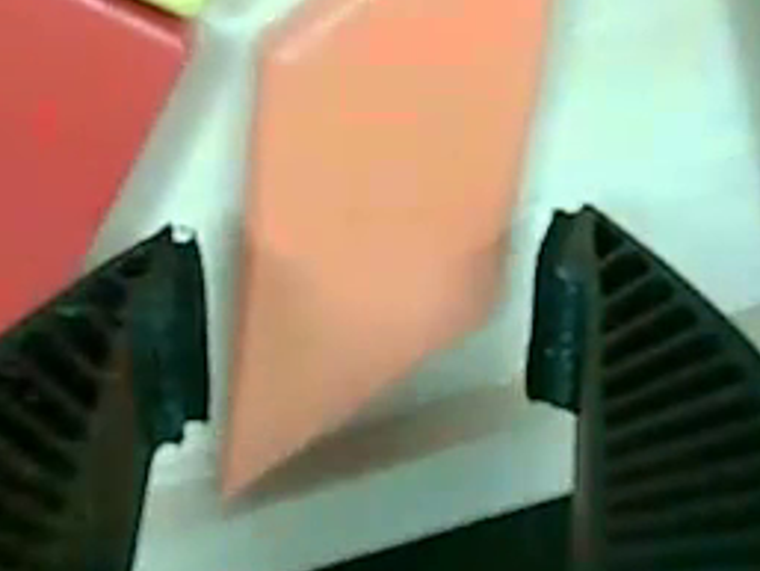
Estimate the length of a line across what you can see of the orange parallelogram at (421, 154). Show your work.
Real span ~ 2.9 cm
Edge pixels: (249, 120), (522, 174)
Apparent span = sqrt((522 - 249)**2 + (174 - 120)**2) = 278 px
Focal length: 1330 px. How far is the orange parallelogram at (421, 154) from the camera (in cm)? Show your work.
Distance = focal length * real span / apparent span = 1330 * 2.9 / 278 = 13.9 cm
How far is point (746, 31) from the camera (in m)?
0.13
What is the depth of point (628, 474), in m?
0.10
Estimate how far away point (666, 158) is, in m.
0.14
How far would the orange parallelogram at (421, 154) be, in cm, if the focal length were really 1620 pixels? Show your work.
Distance = focal length * real span / apparent span = 1620 * 2.9 / 278 = 16.9 cm
